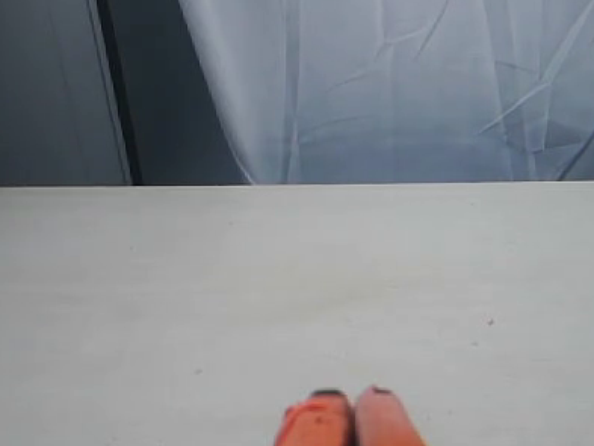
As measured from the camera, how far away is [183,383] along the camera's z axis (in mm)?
444

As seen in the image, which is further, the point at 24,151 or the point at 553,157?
the point at 24,151

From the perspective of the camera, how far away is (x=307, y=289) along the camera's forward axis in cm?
52.9

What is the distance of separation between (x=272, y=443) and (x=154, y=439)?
0.064 meters

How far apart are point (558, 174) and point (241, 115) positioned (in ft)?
1.077

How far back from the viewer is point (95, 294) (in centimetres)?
54.4

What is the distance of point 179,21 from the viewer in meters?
0.736

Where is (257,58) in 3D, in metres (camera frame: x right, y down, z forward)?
(-0.037, -0.159, 0.727)

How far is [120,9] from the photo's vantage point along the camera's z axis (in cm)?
97.5

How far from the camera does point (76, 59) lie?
0.993 metres

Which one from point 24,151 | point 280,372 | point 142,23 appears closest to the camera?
point 280,372

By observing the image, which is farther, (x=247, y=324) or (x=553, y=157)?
(x=553, y=157)

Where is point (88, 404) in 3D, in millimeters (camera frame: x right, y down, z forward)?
(-119, 104, 433)

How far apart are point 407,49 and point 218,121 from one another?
0.202m

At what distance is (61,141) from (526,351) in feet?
2.544

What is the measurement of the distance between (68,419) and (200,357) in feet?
0.272

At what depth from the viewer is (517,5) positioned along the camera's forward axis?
684 millimetres

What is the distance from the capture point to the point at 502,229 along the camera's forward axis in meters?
0.593

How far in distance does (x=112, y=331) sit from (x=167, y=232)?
144 millimetres

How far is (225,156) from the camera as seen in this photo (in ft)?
2.566

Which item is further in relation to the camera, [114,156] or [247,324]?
[114,156]

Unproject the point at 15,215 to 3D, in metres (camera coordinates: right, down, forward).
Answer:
(-0.244, -0.006, 0.672)

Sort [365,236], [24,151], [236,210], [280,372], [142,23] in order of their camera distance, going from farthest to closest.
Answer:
[24,151] → [142,23] → [236,210] → [365,236] → [280,372]
